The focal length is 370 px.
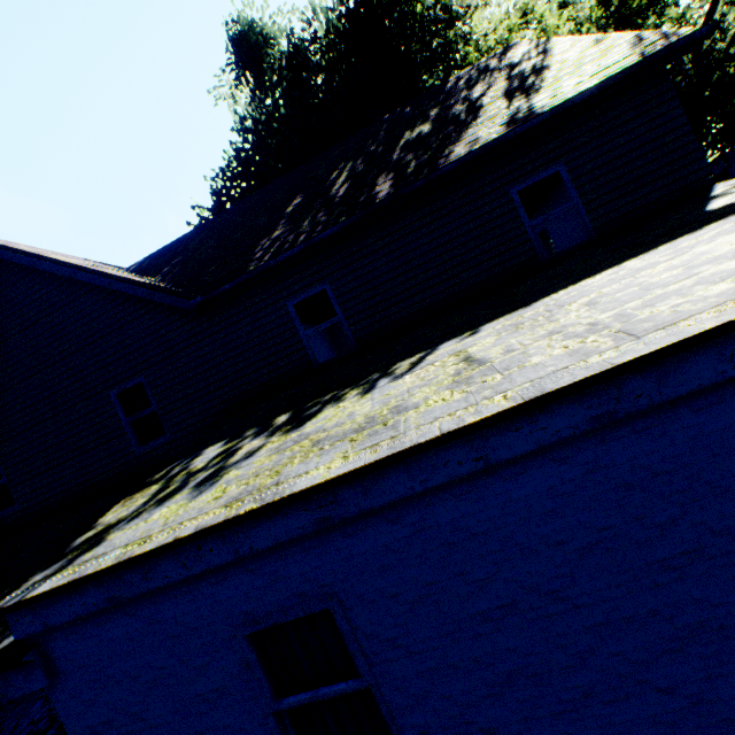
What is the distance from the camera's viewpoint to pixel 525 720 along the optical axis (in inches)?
107

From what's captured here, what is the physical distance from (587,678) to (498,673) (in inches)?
23.9

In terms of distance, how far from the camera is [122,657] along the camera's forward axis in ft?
10.9

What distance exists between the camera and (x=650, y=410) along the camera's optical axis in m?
2.42

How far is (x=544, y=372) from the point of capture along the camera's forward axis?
8.70 feet

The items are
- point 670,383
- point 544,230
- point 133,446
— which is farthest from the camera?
point 544,230

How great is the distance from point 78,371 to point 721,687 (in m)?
11.7

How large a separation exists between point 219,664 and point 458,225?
7416 millimetres

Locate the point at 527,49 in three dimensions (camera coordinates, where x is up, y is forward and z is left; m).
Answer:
(8.73, 10.10, -4.40)

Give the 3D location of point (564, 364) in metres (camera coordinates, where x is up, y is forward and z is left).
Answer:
(0.02, 2.63, -1.41)

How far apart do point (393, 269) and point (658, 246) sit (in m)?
4.35

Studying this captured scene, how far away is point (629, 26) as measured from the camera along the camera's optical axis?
1391 centimetres

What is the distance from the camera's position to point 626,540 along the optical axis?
2510 millimetres

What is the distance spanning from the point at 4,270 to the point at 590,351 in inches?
501

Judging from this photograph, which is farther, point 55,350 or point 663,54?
point 55,350

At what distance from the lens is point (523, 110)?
23.3 feet

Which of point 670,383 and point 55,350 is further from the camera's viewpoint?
point 55,350

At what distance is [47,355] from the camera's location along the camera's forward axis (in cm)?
915

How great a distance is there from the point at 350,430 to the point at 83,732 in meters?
3.80

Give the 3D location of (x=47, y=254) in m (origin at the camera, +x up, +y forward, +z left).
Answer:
(2.85, 9.27, 8.07)

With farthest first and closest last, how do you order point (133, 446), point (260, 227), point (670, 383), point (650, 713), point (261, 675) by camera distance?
1. point (260, 227)
2. point (133, 446)
3. point (261, 675)
4. point (650, 713)
5. point (670, 383)

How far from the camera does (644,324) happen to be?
2.63m

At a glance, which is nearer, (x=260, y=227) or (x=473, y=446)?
(x=473, y=446)
